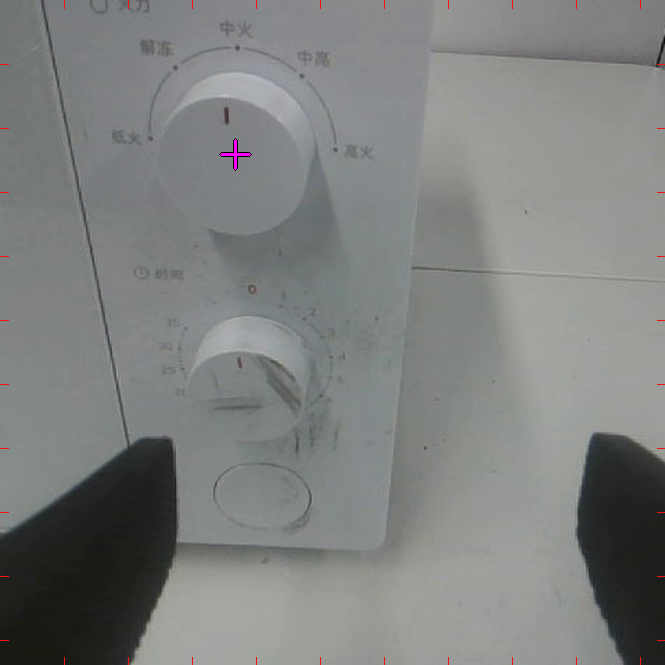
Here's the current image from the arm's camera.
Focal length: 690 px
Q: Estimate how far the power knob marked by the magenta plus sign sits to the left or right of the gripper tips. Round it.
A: left: 3 centimetres
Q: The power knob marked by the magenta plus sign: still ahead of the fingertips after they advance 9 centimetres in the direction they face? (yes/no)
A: no
